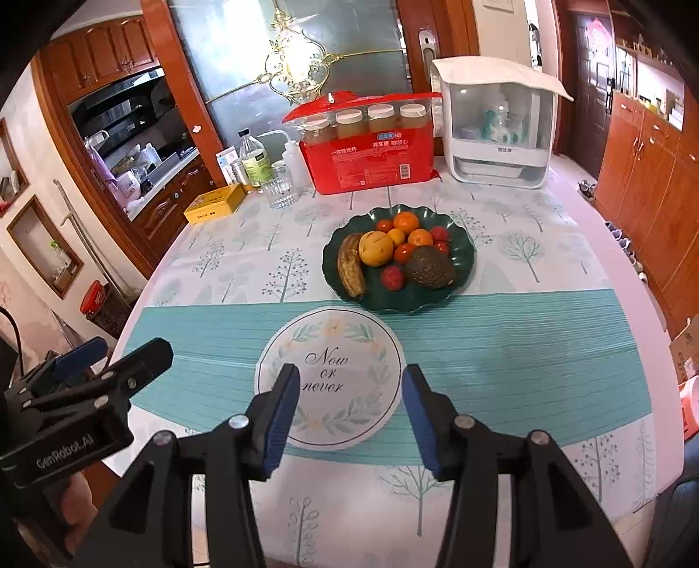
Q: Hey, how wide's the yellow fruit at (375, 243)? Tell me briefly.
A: Close to 52 mm.
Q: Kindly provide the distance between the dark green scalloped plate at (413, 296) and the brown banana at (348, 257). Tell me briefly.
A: approx 112 mm
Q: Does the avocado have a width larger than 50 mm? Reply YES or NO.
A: YES.
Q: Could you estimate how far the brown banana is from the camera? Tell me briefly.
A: That's 394 mm.
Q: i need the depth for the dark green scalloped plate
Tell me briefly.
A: About 367 mm from the camera.
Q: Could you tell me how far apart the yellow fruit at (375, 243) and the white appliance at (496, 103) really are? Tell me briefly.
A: Around 418 mm.
